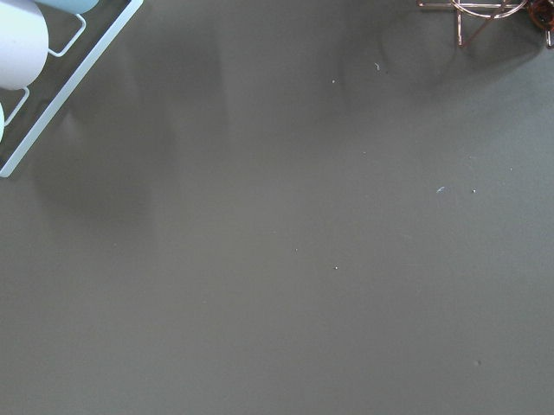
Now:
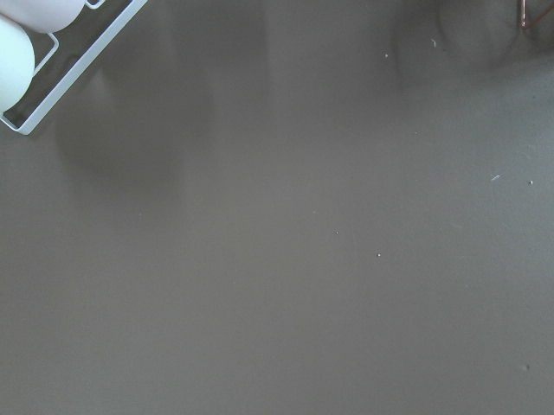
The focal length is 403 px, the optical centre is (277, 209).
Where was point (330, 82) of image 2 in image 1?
[282, 110]
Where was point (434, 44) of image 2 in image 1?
[378, 67]
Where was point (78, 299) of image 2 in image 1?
[64, 324]
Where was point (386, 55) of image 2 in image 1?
[333, 81]
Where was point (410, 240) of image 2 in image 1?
[364, 252]
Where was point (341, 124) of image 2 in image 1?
[295, 148]
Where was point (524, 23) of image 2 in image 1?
[460, 41]
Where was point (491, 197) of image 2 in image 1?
[437, 207]
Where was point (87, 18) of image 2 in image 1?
[54, 65]
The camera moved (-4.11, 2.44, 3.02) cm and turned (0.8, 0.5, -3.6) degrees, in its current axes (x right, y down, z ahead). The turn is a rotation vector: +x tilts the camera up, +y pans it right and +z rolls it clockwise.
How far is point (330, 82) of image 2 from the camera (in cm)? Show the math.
Same point in image 1: (282, 110)
Lens distortion: small
Corrected for the turn = (282, 110) rotated by (-0.8, -0.5, 3.6) degrees = (284, 116)
Disparity in x = 284 - 330 = -46 px
Pixels from centre = 284 - 277 = 7 px
Depth = (focal length * move right - pixels from centre * move ahead) / disparity = (403 * (-4.11) - 7 * 3.02) / (-46) = (-1656.33 - 21.14) / (-46) = -1677.47 / (-46) = 36.5 cm
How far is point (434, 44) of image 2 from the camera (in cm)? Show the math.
Same point in image 1: (378, 67)
Lens distortion: small
Corrected for the turn = (378, 67) rotated by (-0.8, -0.5, 3.6) degrees = (382, 80)
Disparity in x = 382 - 434 = -52 px
Pixels from centre = 382 - 277 = 105 px
Depth = (focal length * move right - pixels from centre * move ahead) / disparity = (403 * (-4.11) - 105 * 3.02) / (-52) = (-1656.33 - 317.1) / (-52) = -1973.43 / (-52) = 38.0 cm
